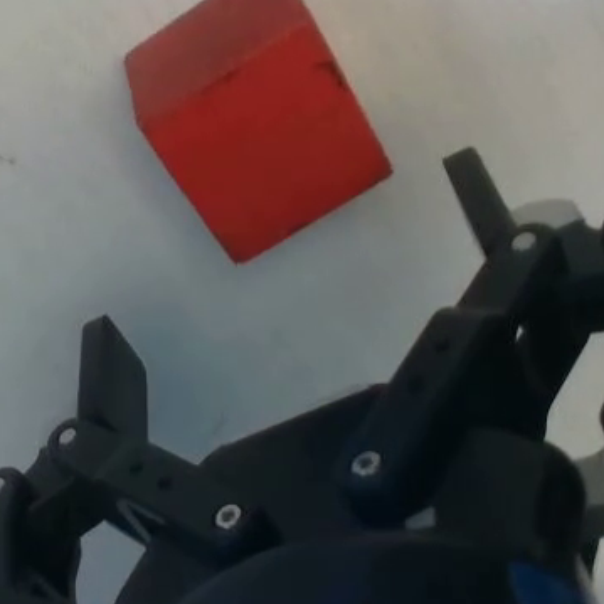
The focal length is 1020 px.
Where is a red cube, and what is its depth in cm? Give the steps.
Location: (248, 110)
Opposite edges: (190, 12), (315, 220)
Size in pixels = √((315 − 190)² + (220 − 12)²) = 243 px
True size ≈ 6.5 cm
Distance = focal length × true size / size in pixels = 1020 × 6.5 / 243 = 27.3 cm
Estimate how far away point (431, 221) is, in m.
0.33
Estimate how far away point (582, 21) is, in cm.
29.6
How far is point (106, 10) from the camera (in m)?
0.28
